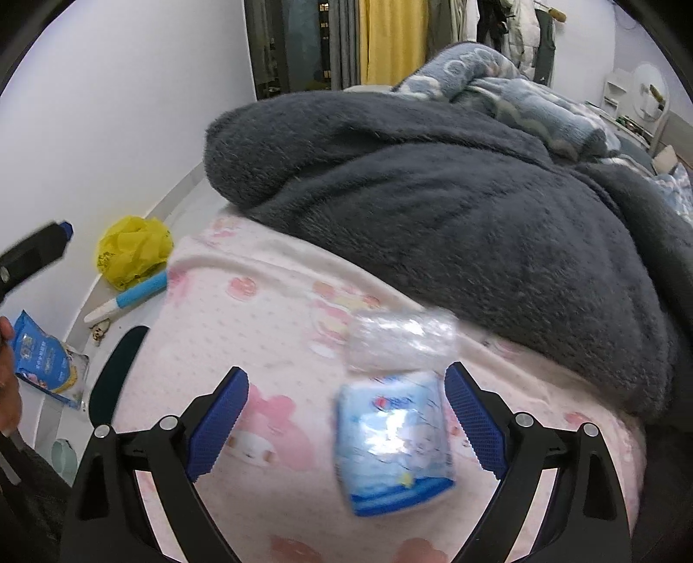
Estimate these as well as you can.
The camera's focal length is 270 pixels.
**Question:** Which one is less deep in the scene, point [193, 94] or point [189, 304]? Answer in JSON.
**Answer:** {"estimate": "point [189, 304]"}

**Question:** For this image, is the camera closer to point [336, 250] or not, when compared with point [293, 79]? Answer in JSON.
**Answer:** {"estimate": true}

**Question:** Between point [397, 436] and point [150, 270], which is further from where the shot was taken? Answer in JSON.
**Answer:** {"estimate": "point [150, 270]"}

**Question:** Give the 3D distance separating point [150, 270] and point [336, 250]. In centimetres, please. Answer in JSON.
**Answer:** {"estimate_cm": 98}

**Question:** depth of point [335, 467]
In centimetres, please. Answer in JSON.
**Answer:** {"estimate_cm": 12}

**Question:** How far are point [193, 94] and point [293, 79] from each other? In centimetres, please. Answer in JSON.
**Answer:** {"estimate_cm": 99}

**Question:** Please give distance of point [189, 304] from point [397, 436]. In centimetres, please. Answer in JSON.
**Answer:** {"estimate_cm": 18}

